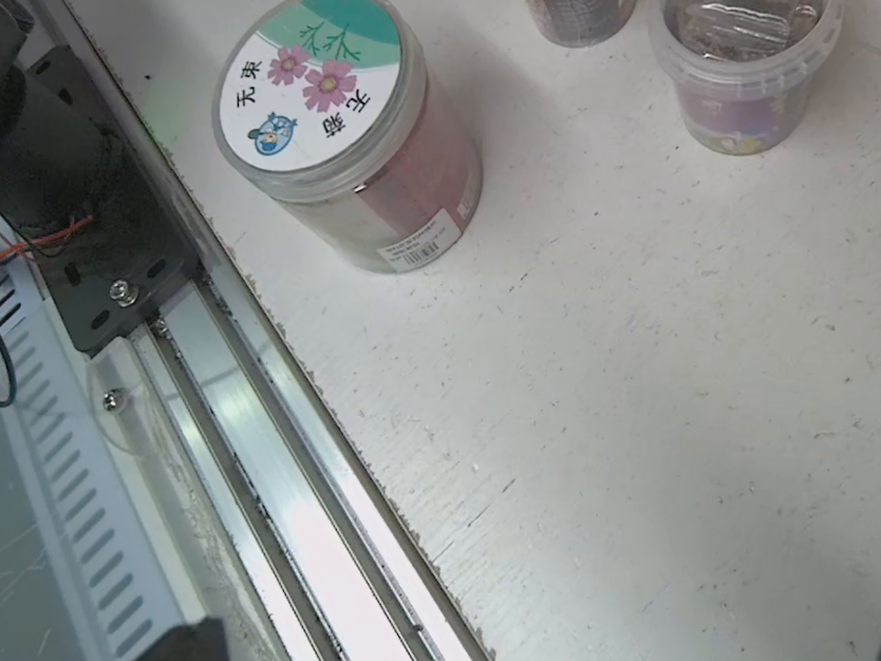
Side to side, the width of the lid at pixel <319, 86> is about 77 millimeters.
